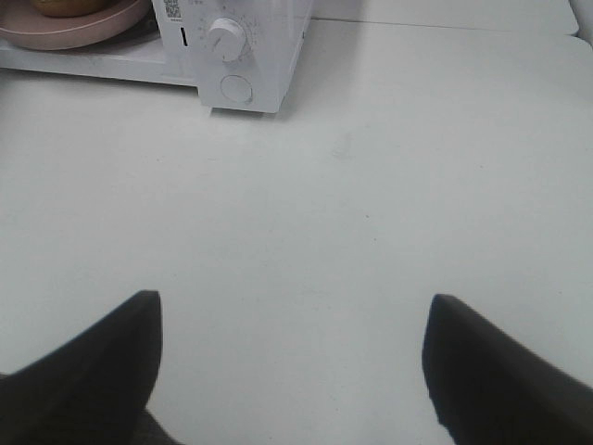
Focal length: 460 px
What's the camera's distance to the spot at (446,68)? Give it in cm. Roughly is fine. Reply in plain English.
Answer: Approximately 59 cm.
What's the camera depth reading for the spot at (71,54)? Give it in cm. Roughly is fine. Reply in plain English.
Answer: Around 56 cm.
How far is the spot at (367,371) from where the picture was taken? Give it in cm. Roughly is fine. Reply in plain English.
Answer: It's roughly 35 cm from the lens.
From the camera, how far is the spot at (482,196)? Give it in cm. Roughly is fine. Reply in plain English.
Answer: Roughly 46 cm from the viewpoint.
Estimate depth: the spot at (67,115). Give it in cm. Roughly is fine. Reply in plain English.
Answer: It's roughly 55 cm from the lens.
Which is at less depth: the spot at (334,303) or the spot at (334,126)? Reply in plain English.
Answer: The spot at (334,303) is in front.
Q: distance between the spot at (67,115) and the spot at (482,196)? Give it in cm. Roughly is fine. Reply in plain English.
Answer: Around 47 cm, point to point.
